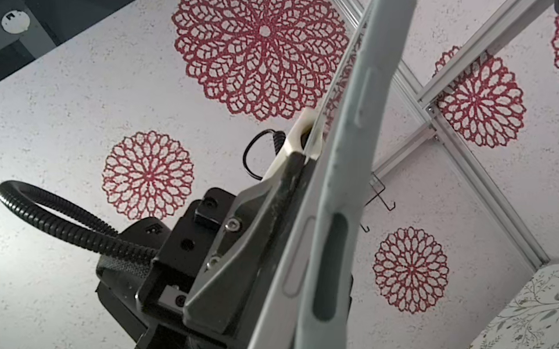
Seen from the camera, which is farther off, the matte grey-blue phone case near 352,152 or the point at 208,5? the point at 208,5
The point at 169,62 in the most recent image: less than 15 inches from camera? no
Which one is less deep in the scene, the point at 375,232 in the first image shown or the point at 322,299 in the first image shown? the point at 322,299 in the first image shown
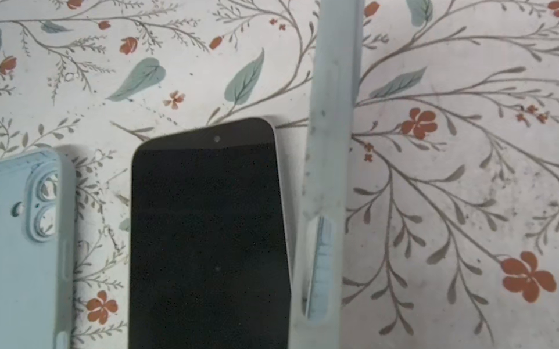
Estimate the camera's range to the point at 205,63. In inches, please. 8.7 inches
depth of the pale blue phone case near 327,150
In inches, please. 3.6 inches
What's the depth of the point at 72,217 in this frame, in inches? 7.8 inches
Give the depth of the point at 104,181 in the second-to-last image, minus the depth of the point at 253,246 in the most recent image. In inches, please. 24.3 inches
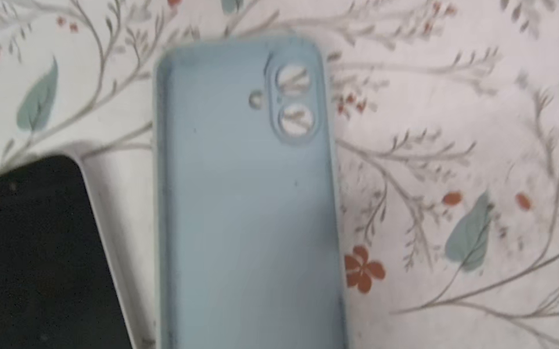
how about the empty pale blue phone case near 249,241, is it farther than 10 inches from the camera no
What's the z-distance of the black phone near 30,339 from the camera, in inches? 6.0 inches
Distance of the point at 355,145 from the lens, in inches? 6.7 inches
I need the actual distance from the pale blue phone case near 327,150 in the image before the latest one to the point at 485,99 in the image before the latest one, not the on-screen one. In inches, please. 4.7 inches
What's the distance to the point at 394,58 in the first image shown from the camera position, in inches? 4.2 inches
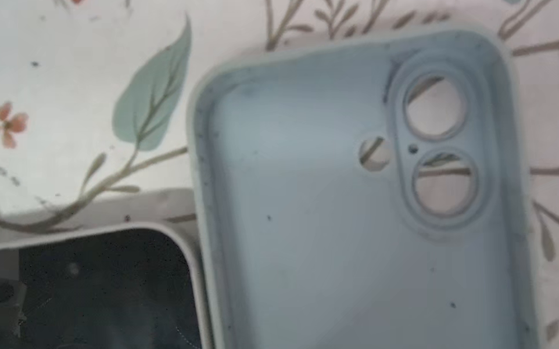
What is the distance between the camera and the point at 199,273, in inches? 3.6 inches
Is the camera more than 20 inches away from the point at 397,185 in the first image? yes
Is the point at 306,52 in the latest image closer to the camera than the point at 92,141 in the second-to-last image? yes
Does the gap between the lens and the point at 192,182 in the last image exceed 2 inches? yes
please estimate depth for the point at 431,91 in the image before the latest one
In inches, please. 6.9 inches
